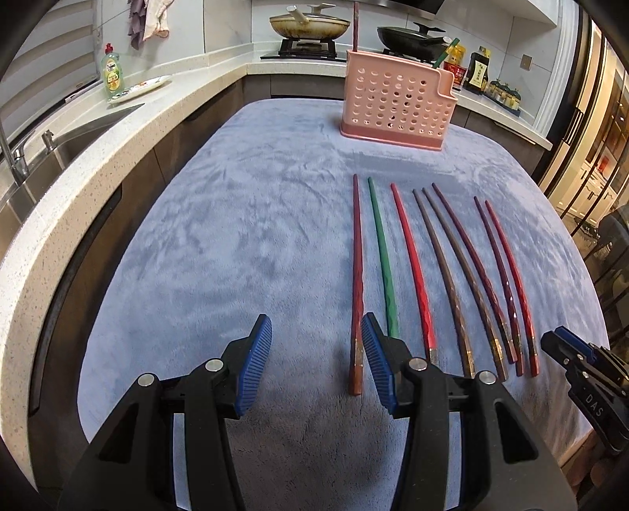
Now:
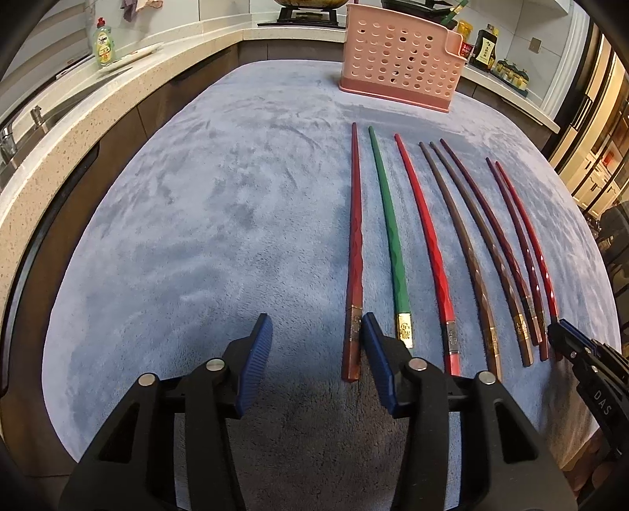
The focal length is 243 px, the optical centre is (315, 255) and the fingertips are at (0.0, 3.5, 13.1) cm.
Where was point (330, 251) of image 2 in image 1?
[338, 297]
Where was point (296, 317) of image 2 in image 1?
[313, 349]
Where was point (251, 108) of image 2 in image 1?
[263, 158]
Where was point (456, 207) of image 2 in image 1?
[442, 250]
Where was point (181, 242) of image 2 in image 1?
[216, 289]
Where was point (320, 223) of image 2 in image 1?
[330, 273]
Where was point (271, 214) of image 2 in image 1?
[289, 267]
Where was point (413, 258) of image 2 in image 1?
[404, 299]
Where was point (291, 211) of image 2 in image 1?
[305, 264]
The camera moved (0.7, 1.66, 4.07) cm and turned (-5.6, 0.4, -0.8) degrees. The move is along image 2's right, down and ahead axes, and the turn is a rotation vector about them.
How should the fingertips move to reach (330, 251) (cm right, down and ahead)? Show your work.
Same point in image 1: (338, 297)
Lens distortion: small
Corrected for the turn = (338, 297) rotated by (5.6, -0.4, 0.8) degrees = (336, 273)
Disparity in y = 273 - 251 = 22 px
Pixels from centre = 273 - 255 = 18 px
Depth = (focal length * move down - pixels from centre * move ahead) / disparity = (243 * 1.66 - 18 * 4.07) / 22 = (403.38 - 73.26) / 22 = 330.12 / 22 = 15.0 cm
Right of the camera = (x - centre x) * depth / focal length = (330 - 315) * 15.0 / 243 = 0.9 cm
Down from the camera = (y - centre y) * depth / focal length = (251 - 255) * 15.0 / 243 = -0.2 cm
From the fingertips = (right, down, depth) - fingertips = (0.9, -0.2, 15.0) - (0.0, 3.5, 13.1) = (0.9, -3.7, 1.9) cm
Between the fingers? no
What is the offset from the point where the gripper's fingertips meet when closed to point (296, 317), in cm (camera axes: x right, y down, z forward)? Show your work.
Same point in image 1: (313, 349)
Lens distortion: too large to triangulate
Depth by eye ~ 12.4 cm
Right of the camera = (x - centre x) * depth / focal length = (296 - 315) * 12.4 / 243 = -1.0 cm
Down from the camera = (y - centre y) * depth / focal length = (317 - 255) * 12.4 / 243 = 3.2 cm
From the fingertips = (right, down, depth) - fingertips = (-1.0, 3.2, 12.4) - (0.0, 3.5, 13.1) = (-1.0, -0.3, -0.7) cm
Between the fingers? yes
